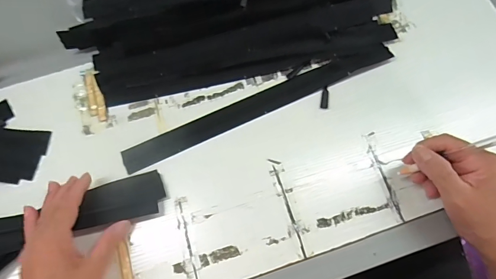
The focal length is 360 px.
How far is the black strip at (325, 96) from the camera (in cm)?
44.9
